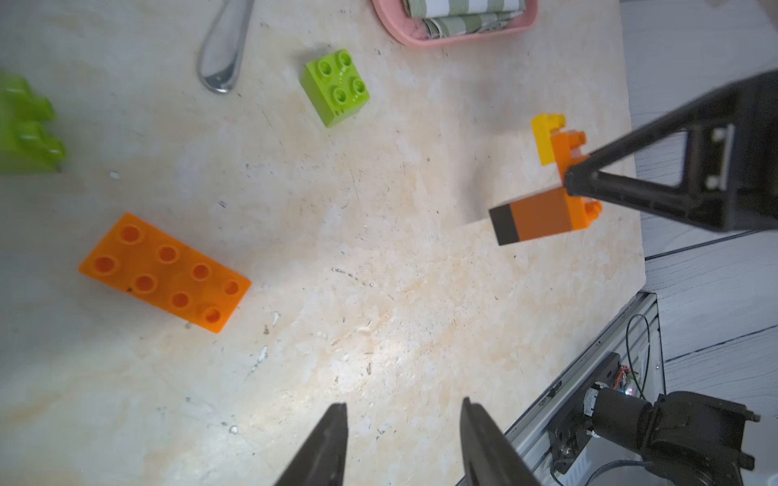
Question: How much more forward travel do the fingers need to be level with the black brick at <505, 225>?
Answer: 5.8 inches

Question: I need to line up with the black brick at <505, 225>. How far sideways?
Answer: 3.4 inches right

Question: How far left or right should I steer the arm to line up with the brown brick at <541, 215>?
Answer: 4.1 inches right

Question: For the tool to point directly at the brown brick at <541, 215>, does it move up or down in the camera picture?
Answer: Up

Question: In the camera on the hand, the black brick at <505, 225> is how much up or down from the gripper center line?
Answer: 0.4 inches up

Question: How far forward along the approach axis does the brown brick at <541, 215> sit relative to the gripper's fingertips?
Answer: 5.0 inches

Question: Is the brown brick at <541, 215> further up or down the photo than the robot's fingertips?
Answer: Up

